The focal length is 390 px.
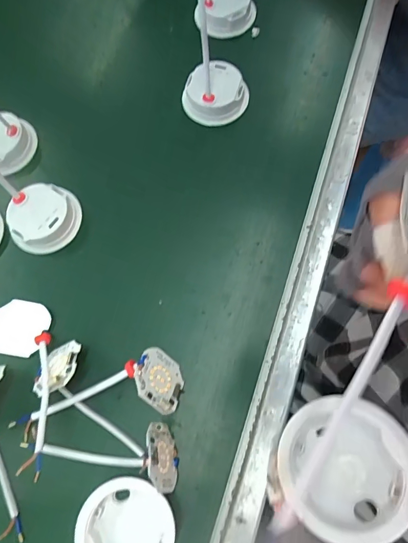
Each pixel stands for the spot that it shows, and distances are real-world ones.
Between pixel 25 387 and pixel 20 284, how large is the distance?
10.3 centimetres

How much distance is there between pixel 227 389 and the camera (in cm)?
34.3

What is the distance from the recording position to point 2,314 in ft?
1.16

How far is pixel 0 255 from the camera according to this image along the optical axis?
0.39 m

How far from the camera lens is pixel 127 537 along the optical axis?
0.30 metres

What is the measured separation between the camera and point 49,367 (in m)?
0.34

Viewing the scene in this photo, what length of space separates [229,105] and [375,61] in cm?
17.4

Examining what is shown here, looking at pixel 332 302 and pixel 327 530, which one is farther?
pixel 332 302

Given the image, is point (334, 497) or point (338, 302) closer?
point (334, 497)

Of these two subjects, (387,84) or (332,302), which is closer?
(332,302)

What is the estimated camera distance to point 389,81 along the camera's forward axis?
605mm

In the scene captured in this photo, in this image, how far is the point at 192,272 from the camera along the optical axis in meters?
0.38

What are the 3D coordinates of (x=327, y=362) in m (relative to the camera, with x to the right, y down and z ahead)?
(0.144, 0.105, 0.447)

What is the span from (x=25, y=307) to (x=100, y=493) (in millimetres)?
172

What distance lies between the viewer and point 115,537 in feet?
1.00

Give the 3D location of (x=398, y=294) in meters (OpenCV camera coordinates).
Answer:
(0.078, 0.009, 0.153)

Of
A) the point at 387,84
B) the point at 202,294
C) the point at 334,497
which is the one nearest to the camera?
the point at 334,497

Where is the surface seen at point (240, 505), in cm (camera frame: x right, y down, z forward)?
(2.8, 18.1, 29.9)

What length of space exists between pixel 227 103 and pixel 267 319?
23.3 cm

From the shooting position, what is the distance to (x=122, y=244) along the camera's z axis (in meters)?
0.40

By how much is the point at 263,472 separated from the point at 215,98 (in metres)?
0.36

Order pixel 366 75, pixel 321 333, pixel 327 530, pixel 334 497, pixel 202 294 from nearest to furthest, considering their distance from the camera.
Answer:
pixel 327 530
pixel 334 497
pixel 202 294
pixel 366 75
pixel 321 333

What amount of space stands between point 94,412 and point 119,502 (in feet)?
0.24
